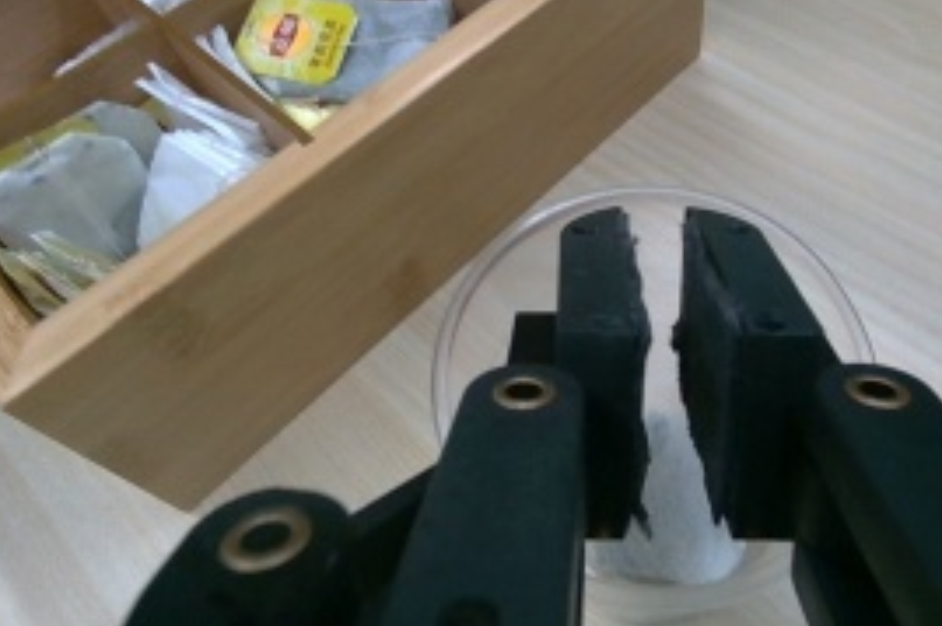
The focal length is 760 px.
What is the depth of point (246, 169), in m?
0.20
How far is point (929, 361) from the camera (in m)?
0.22
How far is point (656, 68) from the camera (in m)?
0.28
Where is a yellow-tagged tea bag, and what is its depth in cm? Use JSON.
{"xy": [306, 40], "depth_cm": 22.2}
